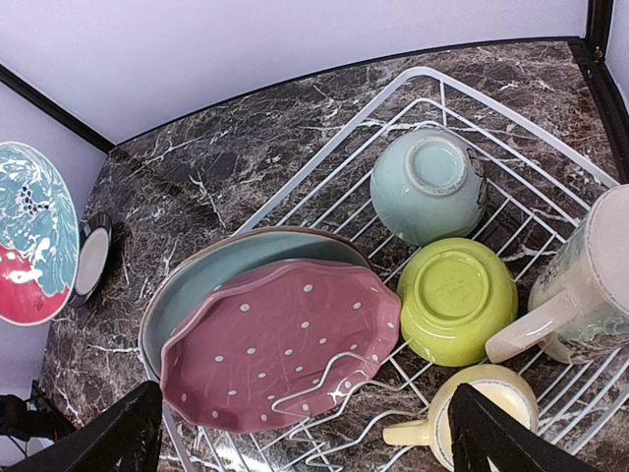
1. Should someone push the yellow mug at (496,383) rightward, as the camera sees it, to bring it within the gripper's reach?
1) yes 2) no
2
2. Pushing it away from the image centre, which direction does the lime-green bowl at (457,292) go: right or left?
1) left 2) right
2
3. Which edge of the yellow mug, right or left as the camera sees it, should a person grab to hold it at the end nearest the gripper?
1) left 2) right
1
